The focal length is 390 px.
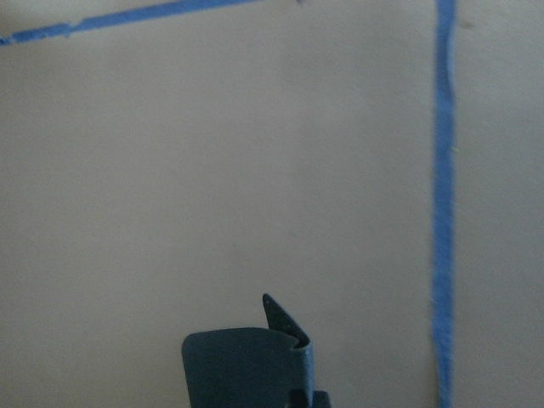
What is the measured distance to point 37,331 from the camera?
293 mm

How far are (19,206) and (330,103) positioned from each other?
0.834ft

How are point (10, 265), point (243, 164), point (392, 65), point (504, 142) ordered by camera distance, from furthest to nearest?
point (10, 265) > point (243, 164) > point (392, 65) > point (504, 142)

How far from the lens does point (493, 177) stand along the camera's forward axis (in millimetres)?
195

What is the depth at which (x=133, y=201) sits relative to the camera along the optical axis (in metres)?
0.27

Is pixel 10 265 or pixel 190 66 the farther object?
pixel 10 265

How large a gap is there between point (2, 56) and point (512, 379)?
0.43 metres

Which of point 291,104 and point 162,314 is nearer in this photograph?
point 291,104

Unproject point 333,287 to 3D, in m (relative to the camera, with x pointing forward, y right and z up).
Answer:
(0.219, 0.034, -0.047)

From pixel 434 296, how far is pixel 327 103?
12.0 centimetres

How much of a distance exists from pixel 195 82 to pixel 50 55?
0.457ft

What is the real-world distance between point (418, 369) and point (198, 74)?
8.60 inches

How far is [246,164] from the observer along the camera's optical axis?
243 millimetres

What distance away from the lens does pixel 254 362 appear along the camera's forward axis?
8.78 inches

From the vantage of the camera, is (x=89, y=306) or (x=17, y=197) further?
(x=17, y=197)

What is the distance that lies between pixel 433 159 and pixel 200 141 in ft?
0.47

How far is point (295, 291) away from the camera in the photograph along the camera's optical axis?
22.6cm

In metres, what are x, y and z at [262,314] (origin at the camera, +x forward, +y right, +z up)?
(0.233, -0.006, -0.066)

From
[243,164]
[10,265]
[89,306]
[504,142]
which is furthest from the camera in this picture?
[10,265]

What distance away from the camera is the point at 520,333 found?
7.30 inches

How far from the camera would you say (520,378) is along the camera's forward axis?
184 mm

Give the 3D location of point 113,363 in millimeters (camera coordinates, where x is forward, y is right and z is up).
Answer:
(267, -109, -110)

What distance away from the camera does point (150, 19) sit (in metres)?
0.28
